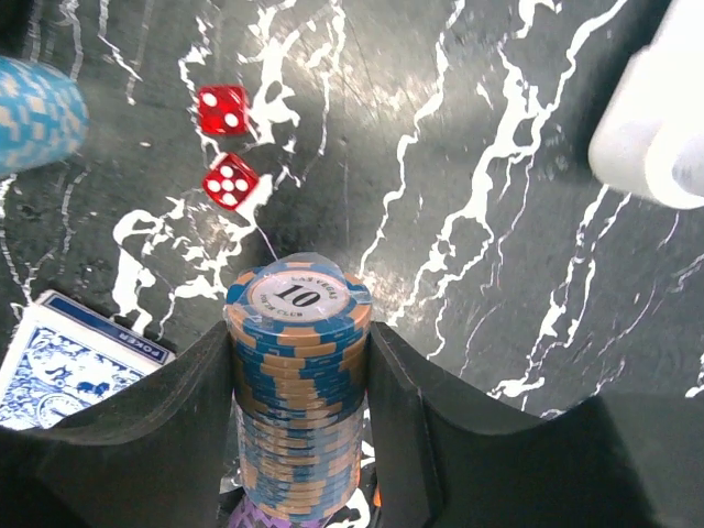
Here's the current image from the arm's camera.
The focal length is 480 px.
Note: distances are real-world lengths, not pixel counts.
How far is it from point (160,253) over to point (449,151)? 5.3 inches
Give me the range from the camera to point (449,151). 8.2 inches
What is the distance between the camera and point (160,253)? 8.2 inches
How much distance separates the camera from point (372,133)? 7.9 inches
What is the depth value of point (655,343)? 9.7 inches
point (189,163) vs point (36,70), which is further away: Point (189,163)
